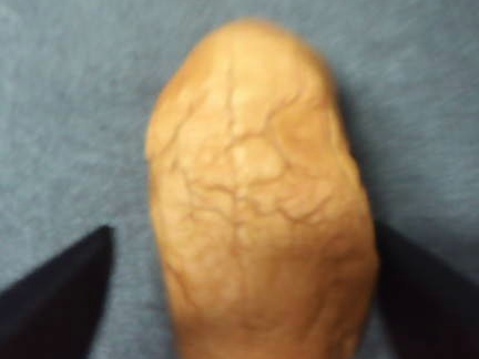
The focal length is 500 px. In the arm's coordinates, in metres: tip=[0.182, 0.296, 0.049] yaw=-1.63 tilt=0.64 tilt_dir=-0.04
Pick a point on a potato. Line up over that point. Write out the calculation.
Potato: at (260, 212)
Where the gripper would land: (243, 240)
Gap right in the picture ≈ 0.004 m
Gap up in the picture ≈ 0.005 m
Picture right, in the arm's axes = (cos(yaw), sin(yaw)) = (cos(-1.63), sin(-1.63)) = (-0.059, -0.998)
Picture up, in the arm's axes = (-sin(yaw), cos(yaw)) = (0.998, -0.059)
Move = gap right × picture right + gap up × picture up = 0.004 × (-0.059, -0.998) + 0.005 × (0.998, -0.059) = (0.005, -0.004) m
Target = tip + move = (0.182, 0.296) + (0.005, -0.004) = (0.187, 0.292) m
Length of the move = √(0.005² + (-0.004)²) = 0.006 m
Already lined up (within 0.02 m)? 0.006 < 0.02, so yes
